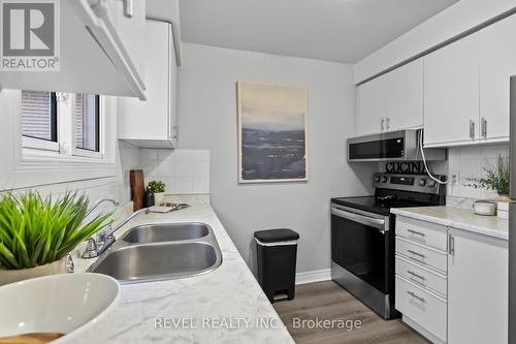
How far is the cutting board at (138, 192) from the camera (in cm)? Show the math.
Edge pixels: (136, 169), (138, 209)
Real size ≈ 33.3 cm
Size in pixels = √((138 - 136)² + (209 - 169)²) = 40 px
Focal length ≈ 270 px
Depth = focal length × real size / size in pixels = 270 × 33.3 / 40 = 224.8 cm
